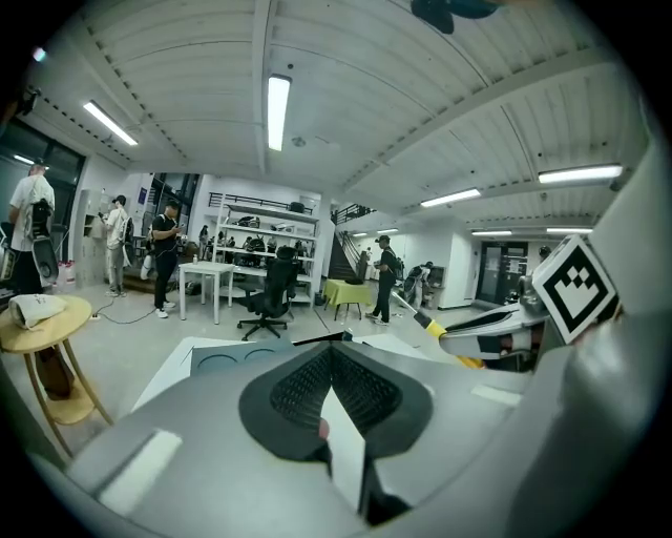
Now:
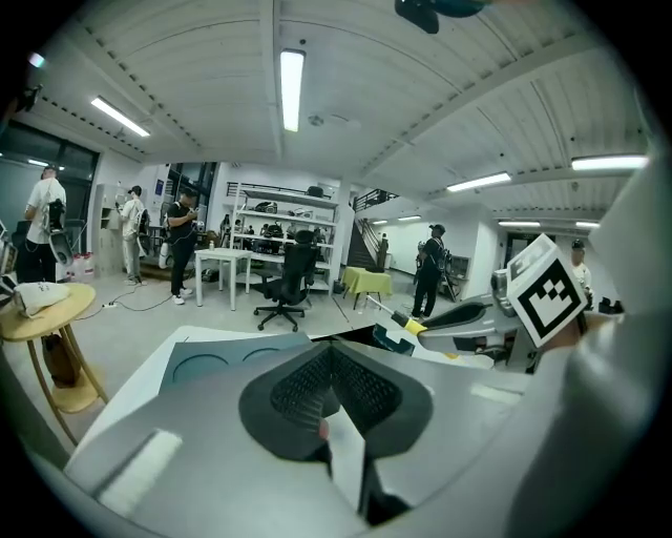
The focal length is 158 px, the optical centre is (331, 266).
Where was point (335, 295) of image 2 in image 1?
[316, 307]
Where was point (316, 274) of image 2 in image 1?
[298, 287]
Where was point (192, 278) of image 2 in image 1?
[174, 291]
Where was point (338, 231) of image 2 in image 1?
[319, 245]
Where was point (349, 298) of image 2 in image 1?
[330, 310]
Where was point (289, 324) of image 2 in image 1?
[272, 336]
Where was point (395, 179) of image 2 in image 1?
[373, 195]
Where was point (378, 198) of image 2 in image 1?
[357, 211]
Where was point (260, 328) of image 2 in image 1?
[245, 340]
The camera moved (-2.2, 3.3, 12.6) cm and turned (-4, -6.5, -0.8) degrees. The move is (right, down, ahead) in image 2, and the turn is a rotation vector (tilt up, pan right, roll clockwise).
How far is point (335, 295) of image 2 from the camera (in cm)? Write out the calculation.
Match in image 1: (316, 307)
Lens distortion: small
With the camera's turn undone = (316, 307) rotated by (4, 6.5, 0.8) degrees = (334, 295)
Parallax in x = 334 - 335 = -1 px, too small to triangulate
Depth ≈ 333.4 cm
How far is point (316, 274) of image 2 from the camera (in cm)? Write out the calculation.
Match in image 1: (298, 287)
Lens distortion: small
With the camera's turn undone = (298, 287) rotated by (4, 6.5, 0.8) degrees = (316, 275)
Parallax in y = 275 - 274 = 1 px, too small to triangulate
Depth ≈ 386.8 cm
